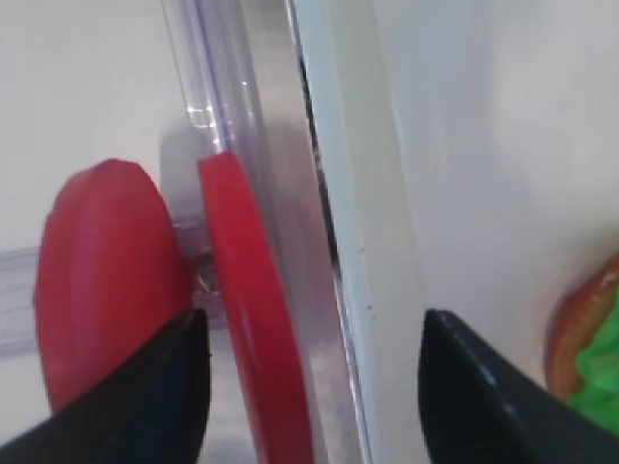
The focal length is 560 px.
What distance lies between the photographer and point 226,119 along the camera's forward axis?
17.0 centimetres

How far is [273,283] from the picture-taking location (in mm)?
101

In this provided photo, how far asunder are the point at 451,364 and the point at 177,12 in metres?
0.124

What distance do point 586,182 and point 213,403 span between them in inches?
5.64

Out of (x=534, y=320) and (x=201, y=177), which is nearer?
(x=201, y=177)

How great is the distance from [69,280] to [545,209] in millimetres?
143

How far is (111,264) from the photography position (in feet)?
0.360

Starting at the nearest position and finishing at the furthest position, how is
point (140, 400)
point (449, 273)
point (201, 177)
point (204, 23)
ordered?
point (140, 400), point (201, 177), point (204, 23), point (449, 273)

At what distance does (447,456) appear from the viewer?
0.334 ft

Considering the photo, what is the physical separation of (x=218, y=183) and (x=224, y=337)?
8.6 cm

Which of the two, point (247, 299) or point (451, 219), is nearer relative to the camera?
point (247, 299)

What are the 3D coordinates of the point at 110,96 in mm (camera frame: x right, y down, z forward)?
(-60, -41, 168)

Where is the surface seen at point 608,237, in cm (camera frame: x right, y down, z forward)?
(9.6, 0.2, 18.2)

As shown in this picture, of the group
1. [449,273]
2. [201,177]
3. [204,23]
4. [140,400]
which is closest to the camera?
[140,400]

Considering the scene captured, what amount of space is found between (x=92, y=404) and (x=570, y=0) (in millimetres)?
162

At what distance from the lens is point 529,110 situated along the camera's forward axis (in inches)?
6.72

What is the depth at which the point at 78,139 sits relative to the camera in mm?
171

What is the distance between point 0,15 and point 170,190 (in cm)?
6.9

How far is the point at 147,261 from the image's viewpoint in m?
0.133

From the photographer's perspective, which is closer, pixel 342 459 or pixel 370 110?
pixel 370 110

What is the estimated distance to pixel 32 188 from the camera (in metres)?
0.175

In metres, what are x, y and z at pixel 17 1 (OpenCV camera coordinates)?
(-0.084, -0.067, 0.160)

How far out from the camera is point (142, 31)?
16.3cm
